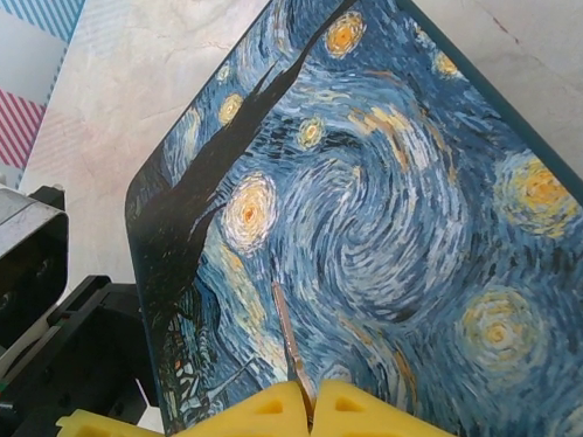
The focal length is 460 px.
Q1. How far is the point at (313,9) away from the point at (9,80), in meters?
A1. 0.571 metres

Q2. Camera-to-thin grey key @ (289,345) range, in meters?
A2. 0.116 metres

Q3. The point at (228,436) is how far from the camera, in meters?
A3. 0.070 metres

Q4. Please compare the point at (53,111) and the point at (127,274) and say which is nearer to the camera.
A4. the point at (127,274)

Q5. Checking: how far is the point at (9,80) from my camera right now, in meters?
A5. 0.572 metres

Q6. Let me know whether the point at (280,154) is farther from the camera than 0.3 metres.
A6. nope

